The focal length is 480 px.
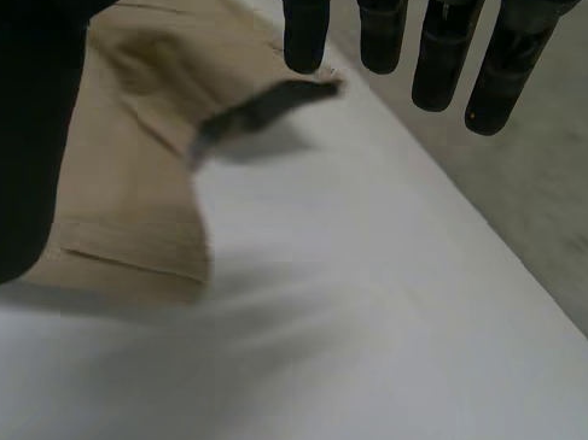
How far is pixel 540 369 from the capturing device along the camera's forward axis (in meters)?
0.442

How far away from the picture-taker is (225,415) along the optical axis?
0.207 meters

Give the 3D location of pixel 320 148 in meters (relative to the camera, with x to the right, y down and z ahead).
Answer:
(0.027, -0.071, 0.483)

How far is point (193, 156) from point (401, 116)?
0.504 metres

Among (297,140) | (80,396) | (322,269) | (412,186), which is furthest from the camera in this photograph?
(412,186)

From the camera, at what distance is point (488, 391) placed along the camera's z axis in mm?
356

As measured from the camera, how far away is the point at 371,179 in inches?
20.26

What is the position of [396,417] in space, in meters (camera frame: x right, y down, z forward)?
(0.060, 0.115, 0.273)

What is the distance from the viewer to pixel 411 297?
1.258 ft

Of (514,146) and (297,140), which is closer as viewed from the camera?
(297,140)

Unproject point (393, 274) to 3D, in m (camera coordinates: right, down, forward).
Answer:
(0.081, 0.045, 0.390)

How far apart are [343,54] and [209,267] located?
649 mm

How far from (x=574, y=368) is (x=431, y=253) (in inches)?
8.17

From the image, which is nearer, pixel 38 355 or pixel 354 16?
pixel 38 355

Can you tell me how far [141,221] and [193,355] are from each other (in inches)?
3.22

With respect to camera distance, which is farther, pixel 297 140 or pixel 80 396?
pixel 297 140

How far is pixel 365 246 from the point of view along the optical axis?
0.394 m

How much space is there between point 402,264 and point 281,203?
128mm

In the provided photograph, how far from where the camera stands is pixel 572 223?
61.6 cm

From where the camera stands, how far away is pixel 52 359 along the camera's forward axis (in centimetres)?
17.9

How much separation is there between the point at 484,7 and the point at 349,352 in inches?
23.20

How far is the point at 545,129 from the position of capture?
633 millimetres

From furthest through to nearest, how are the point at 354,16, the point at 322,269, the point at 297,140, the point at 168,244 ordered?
the point at 354,16
the point at 297,140
the point at 322,269
the point at 168,244
